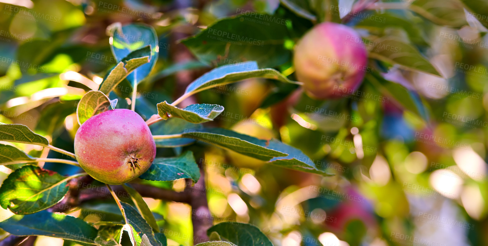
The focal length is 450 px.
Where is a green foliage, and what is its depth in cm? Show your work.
Position in the image: (190, 112)
Edges: (157, 111), (221, 112)
Size in pixels = √((221 − 157)² + (112 − 111)²) = 64 px
Actual size ≈ 4.8 cm
Distance = focal length × actual size ÷ size in pixels = 450 × 4.8 ÷ 64 = 33.8 cm
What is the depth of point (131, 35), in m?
0.481
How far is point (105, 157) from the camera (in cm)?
34.4
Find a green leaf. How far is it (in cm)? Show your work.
Position in the image: (233, 75)
Edges: (189, 84), (293, 81)
Size in pixels = √((293 − 189)² + (84 − 81)²) = 104 px
Actual size ≈ 9.2 cm
Distance = focal length × actual size ÷ size in pixels = 450 × 9.2 ÷ 104 = 39.8 cm
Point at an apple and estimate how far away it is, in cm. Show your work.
Position in the image: (114, 146)
Edges: (74, 146), (155, 147)
Size in pixels = √((155 − 74)² + (147 − 146)²) = 81 px
Actual size ≈ 6.2 cm
Distance = focal length × actual size ÷ size in pixels = 450 × 6.2 ÷ 81 = 34.4 cm
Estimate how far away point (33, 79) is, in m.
0.541
